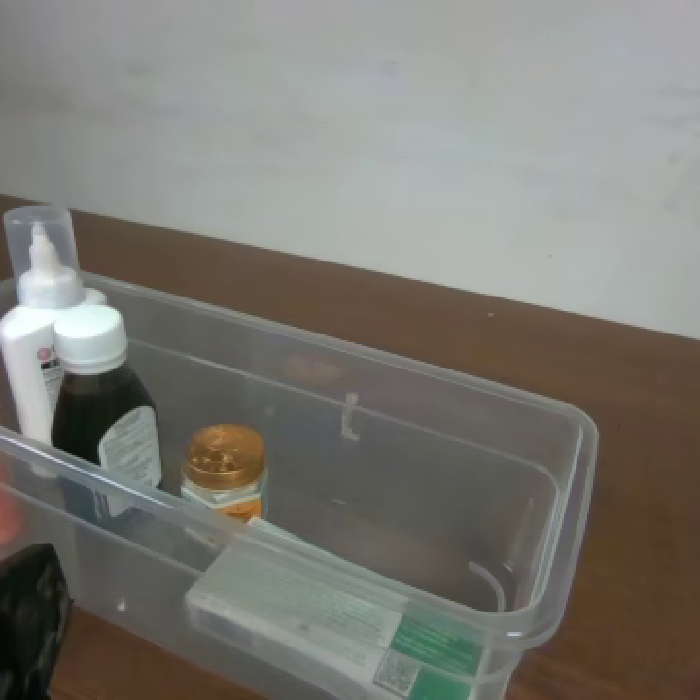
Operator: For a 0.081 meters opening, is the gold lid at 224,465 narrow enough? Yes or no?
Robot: Yes.
